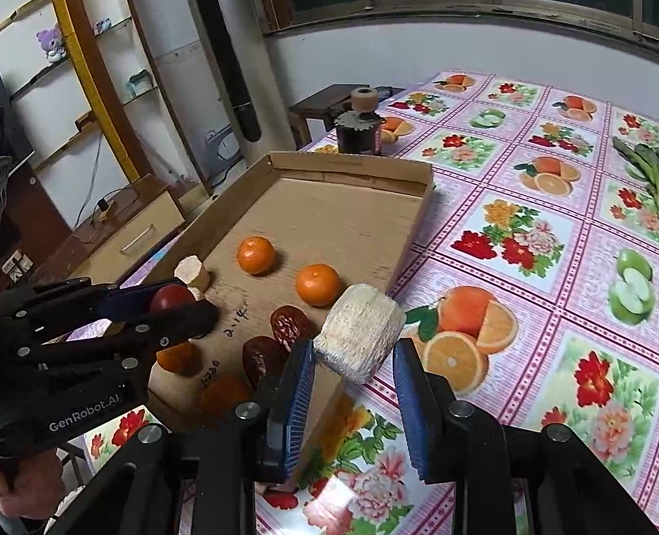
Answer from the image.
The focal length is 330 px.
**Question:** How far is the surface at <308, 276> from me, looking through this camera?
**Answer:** 9.9in

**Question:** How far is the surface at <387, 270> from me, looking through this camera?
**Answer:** 10.7in

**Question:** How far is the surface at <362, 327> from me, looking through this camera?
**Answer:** 4.5in

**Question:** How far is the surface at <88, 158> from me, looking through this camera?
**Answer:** 60.0in

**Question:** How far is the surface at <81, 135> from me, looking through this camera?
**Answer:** 56.0in

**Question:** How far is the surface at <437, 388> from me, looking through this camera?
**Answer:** 3.4in

